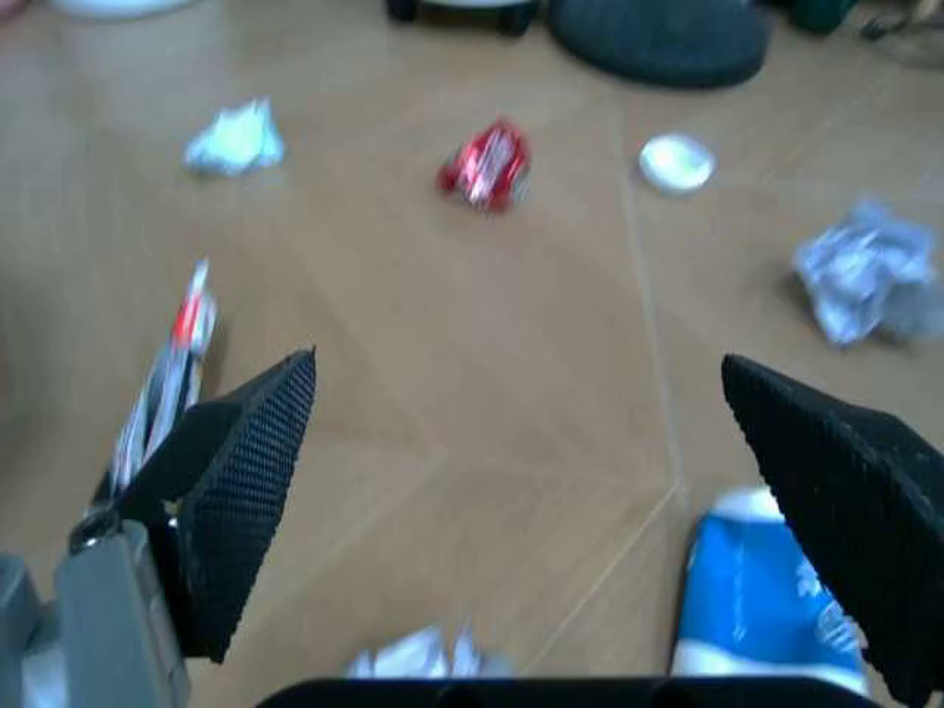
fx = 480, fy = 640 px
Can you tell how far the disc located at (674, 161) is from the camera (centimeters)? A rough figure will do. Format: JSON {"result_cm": 65}
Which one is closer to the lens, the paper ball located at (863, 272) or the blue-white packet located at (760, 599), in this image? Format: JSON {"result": "blue-white packet"}
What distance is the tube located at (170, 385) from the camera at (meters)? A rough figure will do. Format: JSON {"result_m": 0.39}
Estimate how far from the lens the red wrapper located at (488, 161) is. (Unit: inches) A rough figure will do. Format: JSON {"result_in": 23}
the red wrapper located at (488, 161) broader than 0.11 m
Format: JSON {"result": false}
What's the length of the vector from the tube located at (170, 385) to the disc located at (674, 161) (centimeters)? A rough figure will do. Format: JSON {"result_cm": 63}
